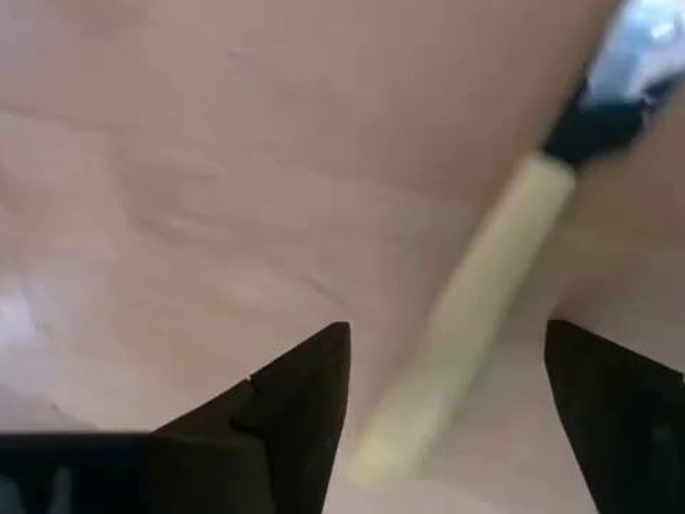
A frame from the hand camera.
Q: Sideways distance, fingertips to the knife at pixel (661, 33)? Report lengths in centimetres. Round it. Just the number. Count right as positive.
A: 3
